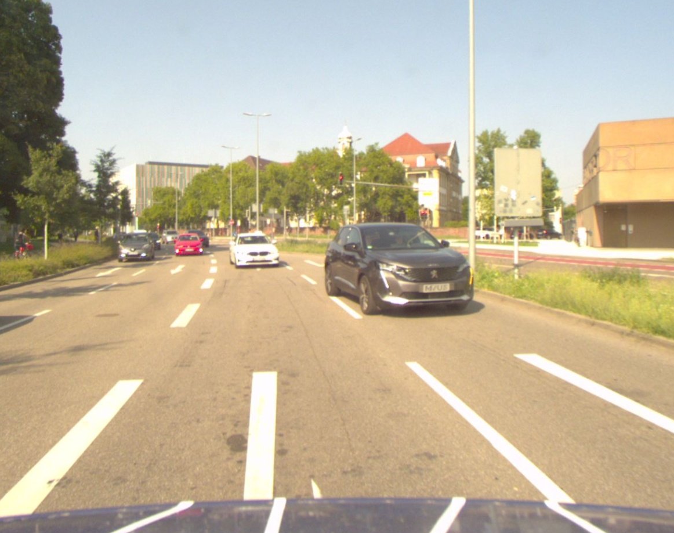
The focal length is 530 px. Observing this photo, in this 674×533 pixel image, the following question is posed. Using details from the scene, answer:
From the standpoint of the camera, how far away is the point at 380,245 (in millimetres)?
11623

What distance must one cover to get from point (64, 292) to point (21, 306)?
2936 millimetres

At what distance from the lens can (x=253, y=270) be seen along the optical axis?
70.0 feet

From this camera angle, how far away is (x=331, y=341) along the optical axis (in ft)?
25.9

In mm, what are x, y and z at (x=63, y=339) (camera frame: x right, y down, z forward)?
(-4504, 1183, 8244)

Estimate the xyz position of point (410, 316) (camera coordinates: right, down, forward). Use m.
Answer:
(1.26, 0.89, 9.94)

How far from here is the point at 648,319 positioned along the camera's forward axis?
7.86m

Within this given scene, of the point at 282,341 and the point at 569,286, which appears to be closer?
the point at 282,341

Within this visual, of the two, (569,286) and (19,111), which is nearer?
(569,286)

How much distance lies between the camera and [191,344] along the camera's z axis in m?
7.68

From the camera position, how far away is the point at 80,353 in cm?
717

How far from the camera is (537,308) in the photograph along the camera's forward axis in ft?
31.6

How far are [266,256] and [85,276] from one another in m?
7.32

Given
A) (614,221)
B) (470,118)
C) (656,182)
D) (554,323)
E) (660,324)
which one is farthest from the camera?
(614,221)

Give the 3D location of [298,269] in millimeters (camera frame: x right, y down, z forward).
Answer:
(-1733, 106, 21558)

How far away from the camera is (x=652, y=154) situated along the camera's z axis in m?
32.0

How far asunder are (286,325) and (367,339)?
178 cm

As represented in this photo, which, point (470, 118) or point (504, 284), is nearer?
point (504, 284)

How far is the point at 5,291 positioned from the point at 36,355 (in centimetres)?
951

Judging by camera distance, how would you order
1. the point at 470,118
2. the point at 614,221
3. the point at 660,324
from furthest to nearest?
the point at 614,221
the point at 470,118
the point at 660,324

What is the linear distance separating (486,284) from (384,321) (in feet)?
12.5

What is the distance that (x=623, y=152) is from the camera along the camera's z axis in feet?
106

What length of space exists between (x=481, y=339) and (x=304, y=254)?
24.1 metres
